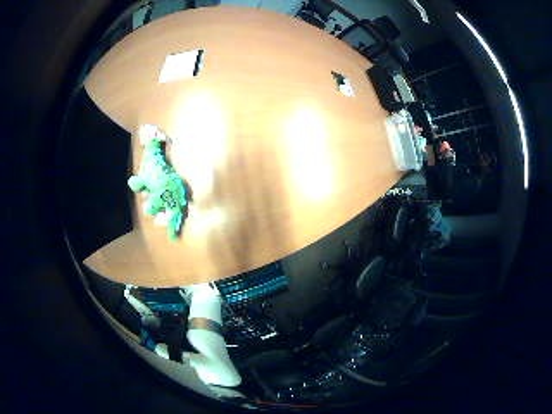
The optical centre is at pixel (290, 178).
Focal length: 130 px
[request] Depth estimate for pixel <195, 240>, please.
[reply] Approximately 260 millimetres.
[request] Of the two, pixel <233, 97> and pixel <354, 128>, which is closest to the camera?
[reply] That would be pixel <233, 97>.
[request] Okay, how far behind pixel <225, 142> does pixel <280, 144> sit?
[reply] Estimated 78 millimetres.
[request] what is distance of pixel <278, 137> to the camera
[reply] Looks like 397 millimetres.
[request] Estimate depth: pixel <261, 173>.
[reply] Approximately 362 millimetres.
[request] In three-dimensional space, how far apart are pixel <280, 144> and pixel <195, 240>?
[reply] It's about 369 millimetres.
